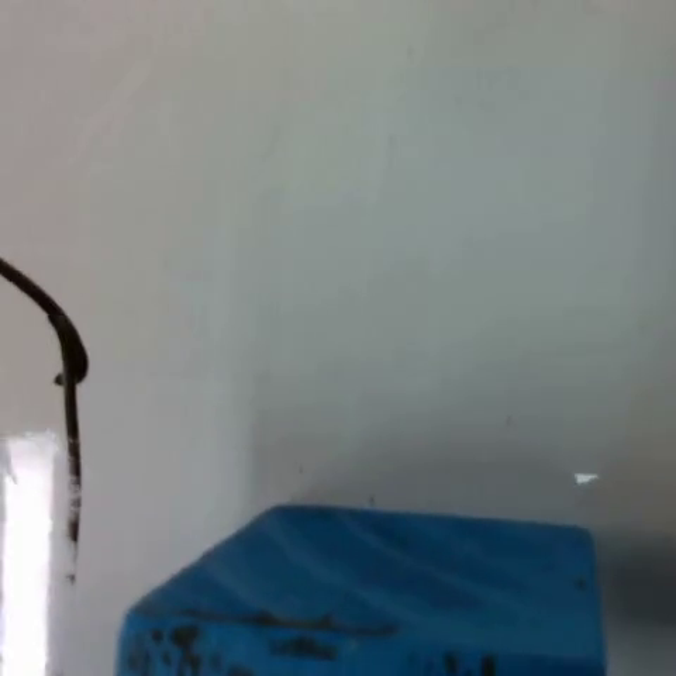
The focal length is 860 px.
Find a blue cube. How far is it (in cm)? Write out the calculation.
Pixel: (382, 599)
Edges: (152, 590), (597, 590)
Span in pixels = 597 - 152 = 445 px
Actual span ≈ 5.2 cm
Distance from the camera = focal length · actual span / span in pixels = 860 · 5.2 / 445 = 10.0 cm
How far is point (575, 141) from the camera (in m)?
0.133
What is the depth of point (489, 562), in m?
0.115
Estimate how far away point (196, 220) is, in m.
0.142
